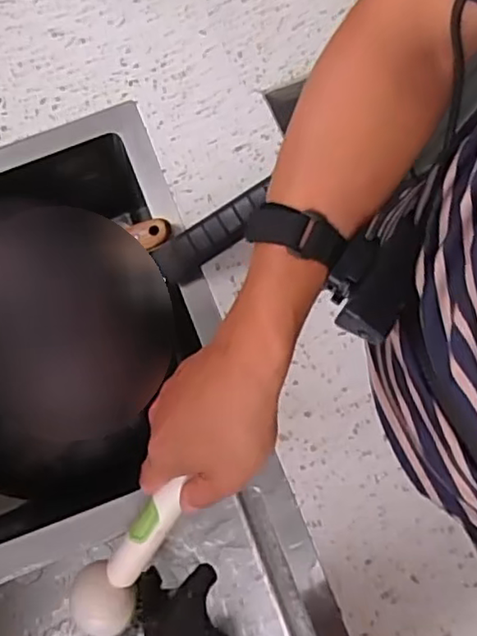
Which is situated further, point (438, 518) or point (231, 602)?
point (231, 602)

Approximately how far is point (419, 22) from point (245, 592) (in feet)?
1.986

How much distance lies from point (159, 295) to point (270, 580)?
36.6cm

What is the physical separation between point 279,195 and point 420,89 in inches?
3.90

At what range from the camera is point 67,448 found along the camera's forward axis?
55.9 centimetres

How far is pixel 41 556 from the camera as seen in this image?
513 millimetres

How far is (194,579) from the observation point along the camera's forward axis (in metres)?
0.485

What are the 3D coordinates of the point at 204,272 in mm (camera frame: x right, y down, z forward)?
(-35, -43, 560)

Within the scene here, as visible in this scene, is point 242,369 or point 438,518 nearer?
point 242,369

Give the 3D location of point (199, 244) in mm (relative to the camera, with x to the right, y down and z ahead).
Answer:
(-37, -66, 529)

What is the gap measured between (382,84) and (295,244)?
0.339 feet

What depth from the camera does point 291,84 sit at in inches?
23.71

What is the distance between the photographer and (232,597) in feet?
2.345

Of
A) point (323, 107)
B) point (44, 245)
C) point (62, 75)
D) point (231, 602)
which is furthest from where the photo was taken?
point (231, 602)

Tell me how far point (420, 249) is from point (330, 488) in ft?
0.784

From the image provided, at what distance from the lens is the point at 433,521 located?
54.2cm

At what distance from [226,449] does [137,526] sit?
0.437 ft

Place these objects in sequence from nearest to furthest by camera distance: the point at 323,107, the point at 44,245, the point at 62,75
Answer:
the point at 323,107, the point at 44,245, the point at 62,75

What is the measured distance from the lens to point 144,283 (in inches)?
21.49

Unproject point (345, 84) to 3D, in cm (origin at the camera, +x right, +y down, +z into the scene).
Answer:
(6.0, -13.8, 35.9)

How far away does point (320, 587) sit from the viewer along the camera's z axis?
52.3 cm

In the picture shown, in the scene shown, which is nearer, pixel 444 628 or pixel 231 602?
pixel 444 628

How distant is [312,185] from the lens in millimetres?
374
